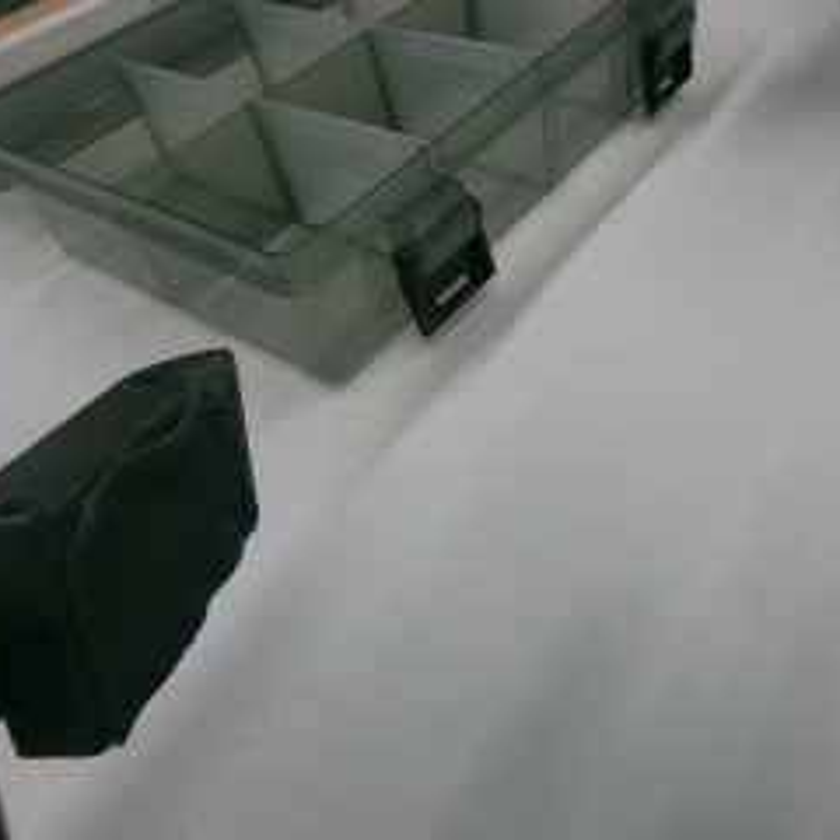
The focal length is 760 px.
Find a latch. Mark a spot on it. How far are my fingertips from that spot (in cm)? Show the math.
Where the fingertips would meet: pixel (562, 387), depth ≈ 10.8 cm
Latch: pixel (439, 236), depth ≈ 17.9 cm
Forward = object depth − fingertip depth = 17.9 − 10.8 = 7.1 cm
Right of the fingertips ≈ -2.6 cm
Down from the fingertips ≈ -3.9 cm
Total distance = √(forward² + right² + down²) = √(7.1² + (-2.6)² + (-3.9)²) = 8.5 cm
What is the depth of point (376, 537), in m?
0.158
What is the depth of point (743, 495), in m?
0.155
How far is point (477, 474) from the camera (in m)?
0.166
